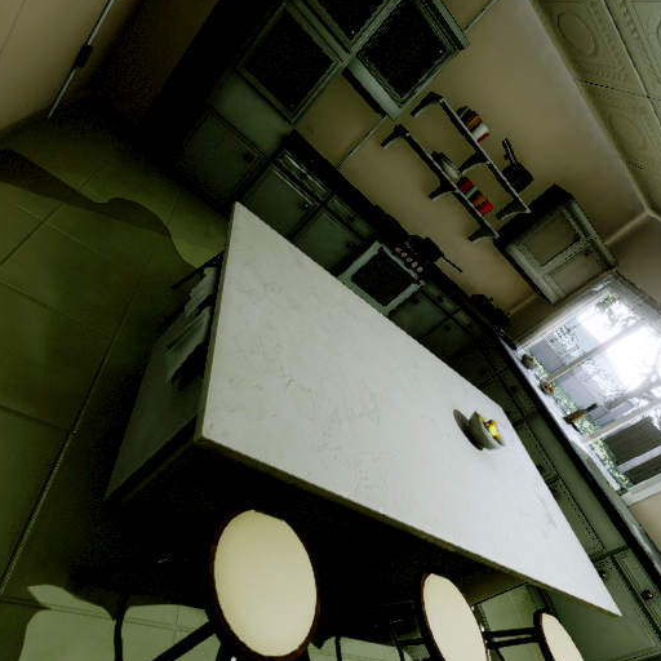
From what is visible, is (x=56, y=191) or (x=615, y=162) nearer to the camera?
(x=56, y=191)

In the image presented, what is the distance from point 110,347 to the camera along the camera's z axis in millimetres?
1753

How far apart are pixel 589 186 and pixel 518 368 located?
79.9 inches

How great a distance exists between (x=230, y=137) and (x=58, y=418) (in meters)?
2.42

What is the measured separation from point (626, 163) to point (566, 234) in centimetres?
83

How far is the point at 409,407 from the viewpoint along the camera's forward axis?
5.23 ft

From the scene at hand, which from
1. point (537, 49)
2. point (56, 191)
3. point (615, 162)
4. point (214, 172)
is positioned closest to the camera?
point (56, 191)

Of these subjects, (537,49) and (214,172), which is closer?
(214,172)

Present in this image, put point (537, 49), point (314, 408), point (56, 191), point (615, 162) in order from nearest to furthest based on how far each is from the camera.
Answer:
point (314, 408)
point (56, 191)
point (537, 49)
point (615, 162)

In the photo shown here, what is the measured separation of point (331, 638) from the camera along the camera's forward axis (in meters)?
1.68

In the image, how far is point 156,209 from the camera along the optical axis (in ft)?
9.00

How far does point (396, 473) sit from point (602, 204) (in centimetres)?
454

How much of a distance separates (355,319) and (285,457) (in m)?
0.96

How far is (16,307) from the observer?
5.06 feet

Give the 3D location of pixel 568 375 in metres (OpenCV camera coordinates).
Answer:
(15.11, 2.77, 26.90)

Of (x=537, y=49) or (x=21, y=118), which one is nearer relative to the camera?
(x=21, y=118)

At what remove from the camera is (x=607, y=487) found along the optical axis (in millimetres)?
3545

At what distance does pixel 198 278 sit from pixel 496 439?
1910 mm

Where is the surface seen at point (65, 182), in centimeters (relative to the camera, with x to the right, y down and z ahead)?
(-147, -82, 221)

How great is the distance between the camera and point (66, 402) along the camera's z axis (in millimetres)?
1465

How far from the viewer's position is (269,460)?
0.86 meters

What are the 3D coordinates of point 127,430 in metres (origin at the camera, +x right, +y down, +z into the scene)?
(-0.71, 0.34, 1.43)

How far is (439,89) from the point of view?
3.51 metres
